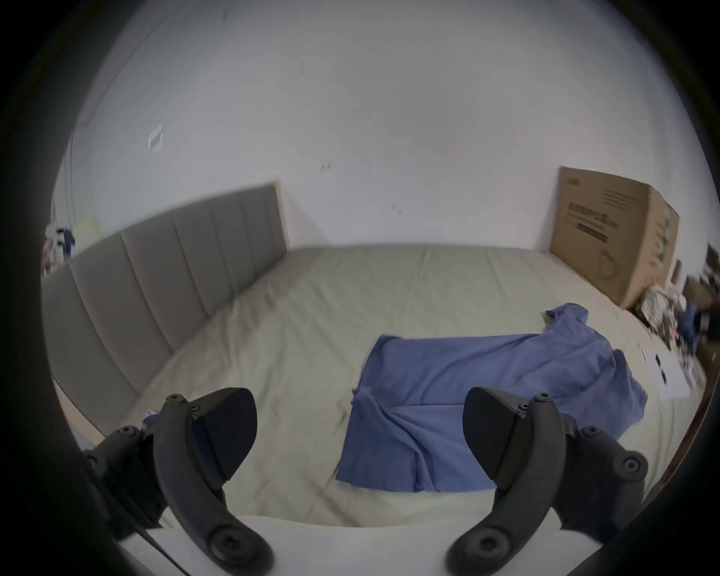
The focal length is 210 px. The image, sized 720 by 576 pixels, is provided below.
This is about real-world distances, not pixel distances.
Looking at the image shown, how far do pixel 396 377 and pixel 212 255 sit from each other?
64.1 cm

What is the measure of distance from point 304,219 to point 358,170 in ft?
1.24

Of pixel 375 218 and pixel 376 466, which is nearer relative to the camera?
pixel 376 466

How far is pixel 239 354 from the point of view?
42.4 centimetres

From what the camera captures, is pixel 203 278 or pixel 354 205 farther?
pixel 354 205

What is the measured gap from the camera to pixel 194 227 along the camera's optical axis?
48.7 cm

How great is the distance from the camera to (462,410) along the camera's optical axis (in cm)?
27.1

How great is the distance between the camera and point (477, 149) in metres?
0.75

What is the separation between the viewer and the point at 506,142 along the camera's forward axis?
69.4 centimetres

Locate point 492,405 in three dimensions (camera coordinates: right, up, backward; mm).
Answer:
(55, -48, -68)

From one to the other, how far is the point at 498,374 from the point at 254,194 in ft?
3.29

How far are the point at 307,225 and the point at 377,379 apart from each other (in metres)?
0.93

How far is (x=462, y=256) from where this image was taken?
2.736 feet

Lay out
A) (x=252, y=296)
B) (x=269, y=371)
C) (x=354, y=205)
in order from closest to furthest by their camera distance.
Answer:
1. (x=269, y=371)
2. (x=252, y=296)
3. (x=354, y=205)

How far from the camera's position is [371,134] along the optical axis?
0.81 metres

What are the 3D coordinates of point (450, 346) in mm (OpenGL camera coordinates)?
(180, -116, -389)

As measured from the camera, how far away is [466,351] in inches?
14.56

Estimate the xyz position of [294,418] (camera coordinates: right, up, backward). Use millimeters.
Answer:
(-107, -210, -292)

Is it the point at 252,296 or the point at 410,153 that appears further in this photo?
the point at 410,153

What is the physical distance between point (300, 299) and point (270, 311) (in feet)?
0.32

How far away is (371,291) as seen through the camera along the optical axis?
24.83 inches

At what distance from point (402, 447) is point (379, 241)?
3.090 feet

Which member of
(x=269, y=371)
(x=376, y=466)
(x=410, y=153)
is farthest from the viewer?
(x=410, y=153)
